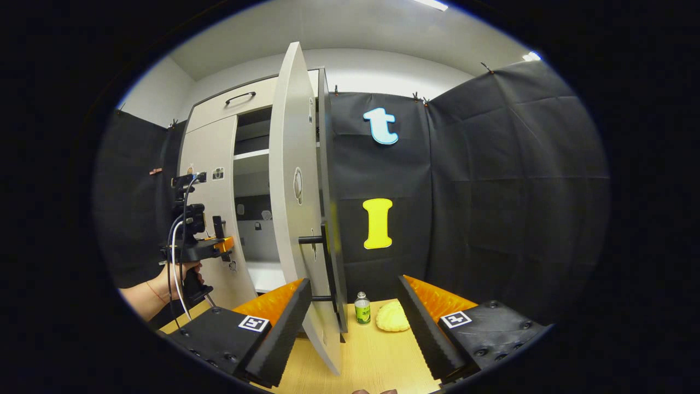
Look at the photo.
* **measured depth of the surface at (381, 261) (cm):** 76
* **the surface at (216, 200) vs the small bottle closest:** surface at (216, 200)
